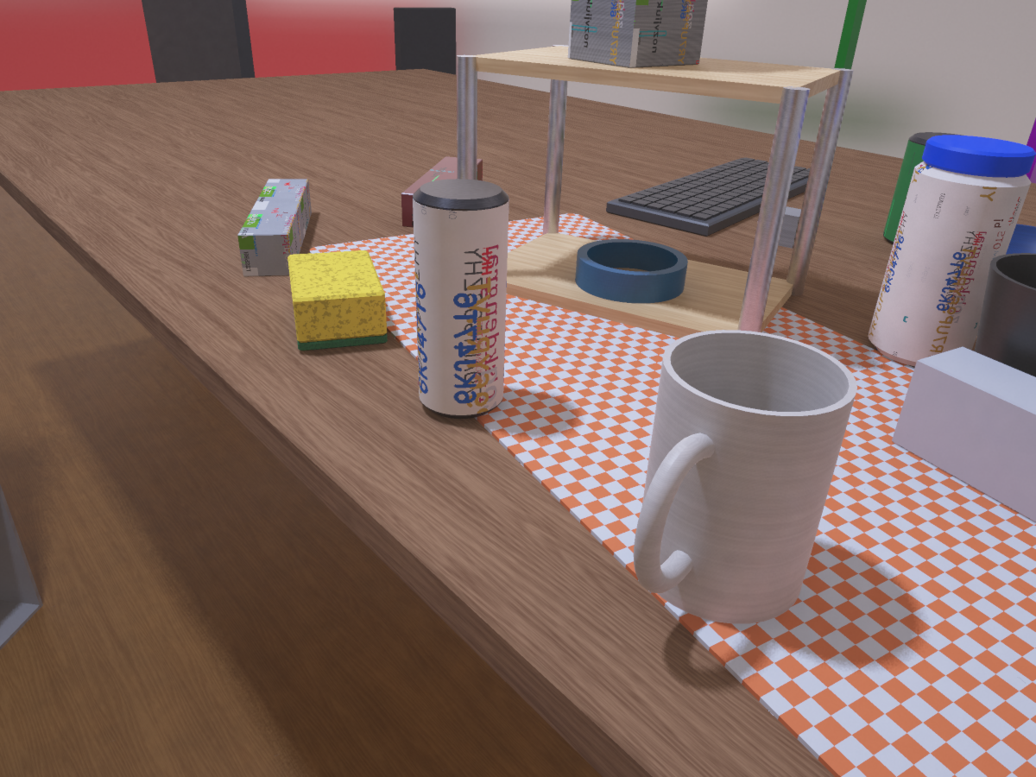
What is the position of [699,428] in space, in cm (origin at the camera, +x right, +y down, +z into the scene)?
(6.9, 1.5, 29.0)

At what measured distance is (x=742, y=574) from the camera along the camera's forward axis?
0.310m

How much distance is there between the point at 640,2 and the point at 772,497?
15.06 inches

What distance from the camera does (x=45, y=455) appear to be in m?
1.802

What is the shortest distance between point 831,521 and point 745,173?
74.3cm

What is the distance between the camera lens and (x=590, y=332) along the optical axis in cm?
58.2

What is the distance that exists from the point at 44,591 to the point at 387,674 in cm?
68.2

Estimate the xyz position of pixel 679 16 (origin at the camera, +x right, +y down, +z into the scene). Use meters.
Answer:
(0.116, -0.267, 0.549)

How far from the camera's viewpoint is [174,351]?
1.901ft

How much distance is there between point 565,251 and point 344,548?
40.40 inches

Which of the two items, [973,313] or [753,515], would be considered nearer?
[753,515]

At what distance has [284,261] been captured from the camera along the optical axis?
0.666 meters

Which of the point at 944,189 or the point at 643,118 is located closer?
the point at 944,189

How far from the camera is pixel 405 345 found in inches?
21.70

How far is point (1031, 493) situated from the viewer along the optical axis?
0.390m

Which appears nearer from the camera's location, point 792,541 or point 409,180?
point 792,541

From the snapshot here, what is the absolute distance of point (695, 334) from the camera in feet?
1.099
